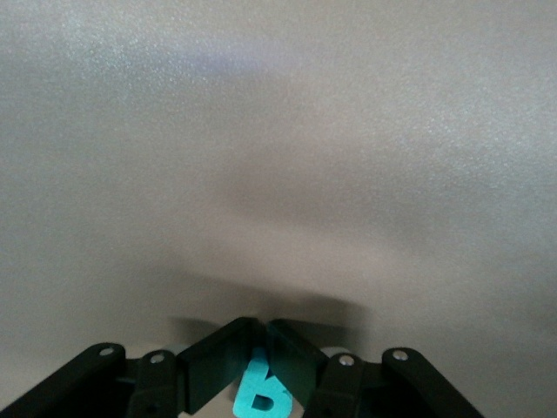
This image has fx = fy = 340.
Estimate depth: pixel column 41, row 53. Reply in plain English.

Close to 12.1 centimetres.

Along the viewing direction, how far away is pixel column 489, row 367? Reply in plain English.

Approximately 14.7 centimetres.

camera to pixel column 120, row 185 distance pls
Reply in plain English.

The depth is 13.3 centimetres.

Pixel column 51, row 154 is how far from the camera? Reply in plain English.

Around 13.1 centimetres.

Could you estimate how far pixel column 174, row 306 is from the camera? Reply in plain English.

It's roughly 14.6 centimetres from the lens.

Need depth of pixel column 398, row 228 from the camera. Reply in plain English.

I'd say 13.2 centimetres.

